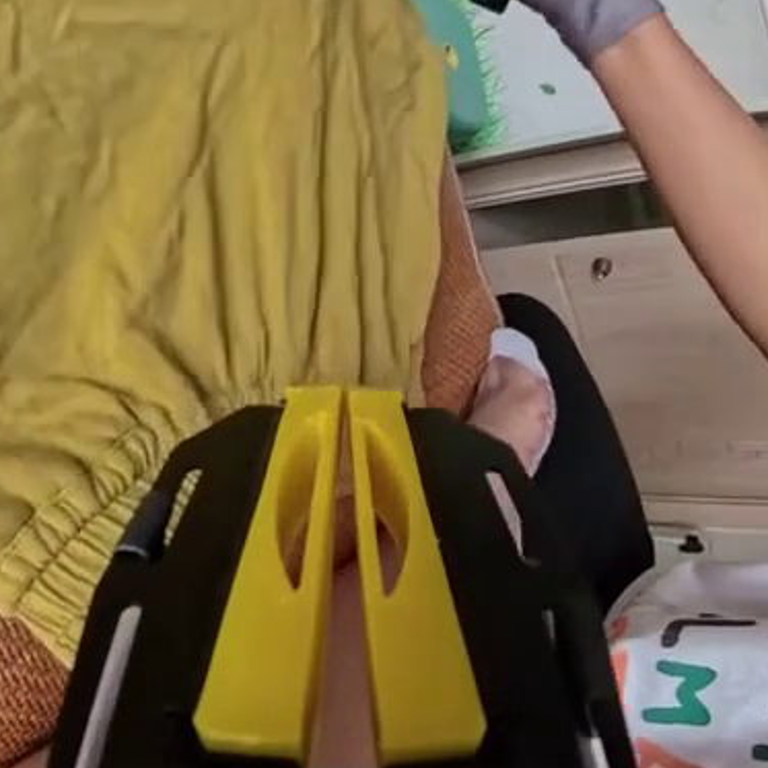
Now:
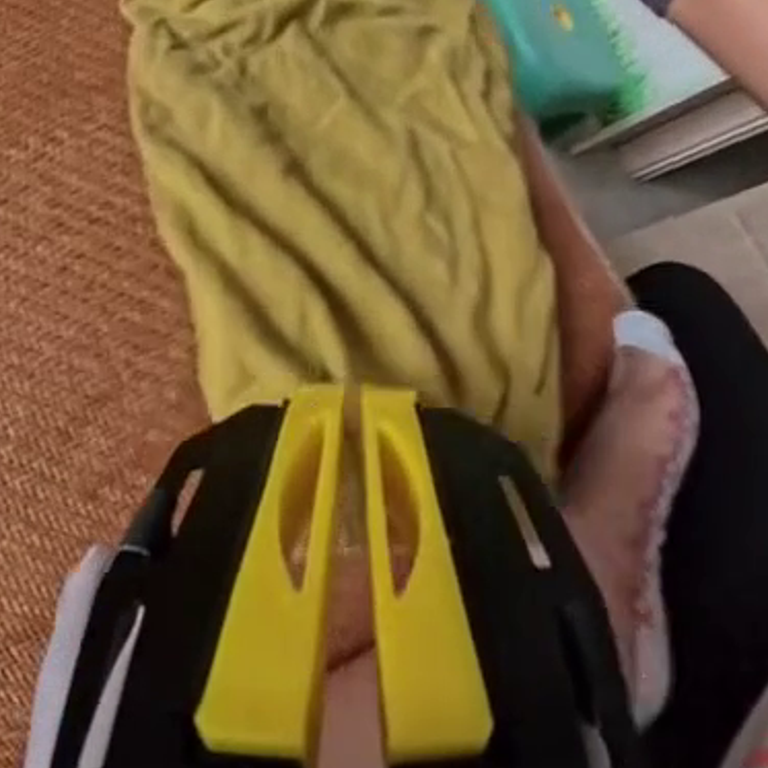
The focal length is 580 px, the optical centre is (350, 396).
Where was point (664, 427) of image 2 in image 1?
[533, 425]
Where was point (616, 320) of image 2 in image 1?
[493, 333]
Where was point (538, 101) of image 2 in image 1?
hidden
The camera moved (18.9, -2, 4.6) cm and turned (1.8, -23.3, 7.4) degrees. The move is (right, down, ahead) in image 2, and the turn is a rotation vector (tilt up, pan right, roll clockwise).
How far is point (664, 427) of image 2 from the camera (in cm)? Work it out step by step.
Match in image 1: (533, 425)
Lens distortion: too large to triangulate
Depth ≈ 50.6 cm
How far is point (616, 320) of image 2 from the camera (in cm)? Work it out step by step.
Match in image 1: (493, 333)
Lens distortion: too large to triangulate
Depth ≈ 61.2 cm
